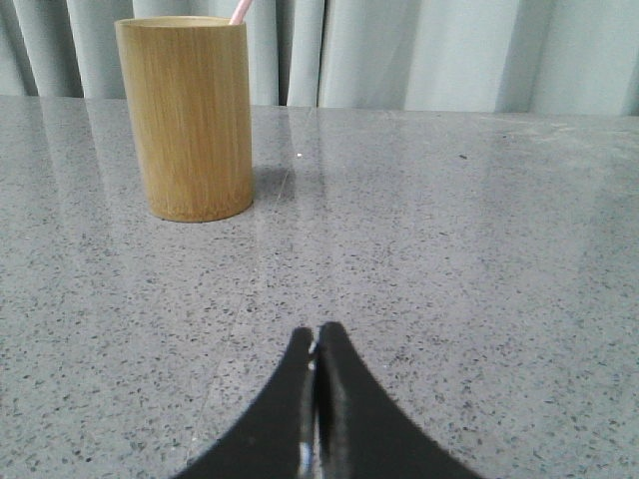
I'm checking: the spot at (598, 317) further than 400 millimetres from the camera? No
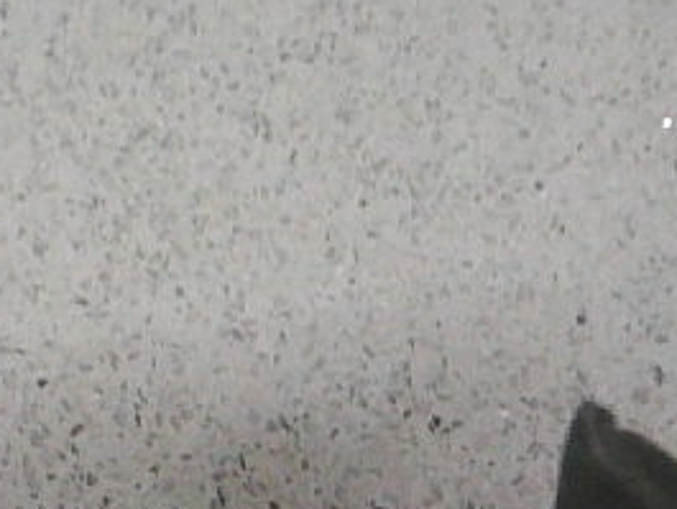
I'm checking: the spot at (305, 405) further than 700 millimetres from the camera? No
